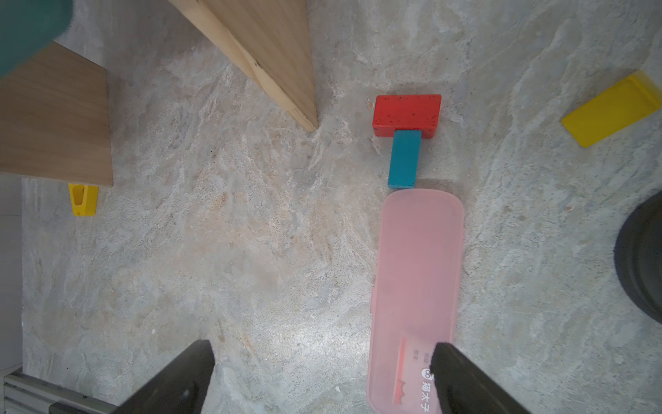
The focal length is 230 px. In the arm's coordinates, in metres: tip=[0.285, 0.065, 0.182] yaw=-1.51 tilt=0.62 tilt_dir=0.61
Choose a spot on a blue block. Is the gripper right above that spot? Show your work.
Blue block: pixel (405, 138)
Where the gripper would land: (376, 276)
Error right in the picture ≈ 0.032 m
Error up in the picture ≈ 0.128 m
Picture right, in the arm's axes = (cos(yaw), sin(yaw)) = (cos(-1.51), sin(-1.51)) = (0.061, -0.998)
Picture up, in the arm's axes = (-sin(yaw), cos(yaw)) = (0.998, 0.061)
Move = error right × picture right + error up × picture up = 0.032 × (0.061, -0.998) + 0.128 × (0.998, 0.061) = (0.130, -0.024) m
Goal = tip + move = (0.285, 0.065) + (0.130, -0.024) = (0.415, 0.041) m
Length of the move = √(0.130² + (-0.024)²) = 0.132 m
Lined up (within 0.02 m)? 0.132 ≥ 0.02, so no
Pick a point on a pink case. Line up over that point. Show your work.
Pink case: pixel (421, 236)
Where the gripper would land: (376, 276)
Error right in the picture ≈ 0.046 m
Error up in the picture ≈ 0.041 m
Picture right, in the arm's axes = (cos(yaw), sin(yaw)) = (cos(-1.51), sin(-1.51)) = (0.061, -0.998)
Picture up, in the arm's axes = (-sin(yaw), cos(yaw)) = (0.998, 0.061)
Move = error right × picture right + error up × picture up = 0.046 × (0.061, -0.998) + 0.041 × (0.998, 0.061) = (0.044, -0.043) m
Goal = tip + move = (0.285, 0.065) + (0.044, -0.043) = (0.329, 0.022) m
Length of the move = √(0.044² + (-0.043)²) = 0.062 m
Lined up before moving (within 0.02 m)? 0.062 ≥ 0.02, so no
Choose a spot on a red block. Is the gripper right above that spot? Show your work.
Red block: pixel (401, 111)
Where the gripper would land: (376, 276)
Error right in the picture ≈ 0.028 m
Error up in the picture ≈ 0.152 m
Picture right, in the arm's axes = (cos(yaw), sin(yaw)) = (cos(-1.51), sin(-1.51)) = (0.061, -0.998)
Picture up, in the arm's axes = (-sin(yaw), cos(yaw)) = (0.998, 0.061)
Move = error right × picture right + error up × picture up = 0.028 × (0.061, -0.998) + 0.152 × (0.998, 0.061) = (0.153, -0.019) m
Goal = tip + move = (0.285, 0.065) + (0.153, -0.019) = (0.438, 0.046) m
Length of the move = √(0.153² + (-0.019)²) = 0.154 m
Lined up (within 0.02 m)? 0.154 ≥ 0.02, so no
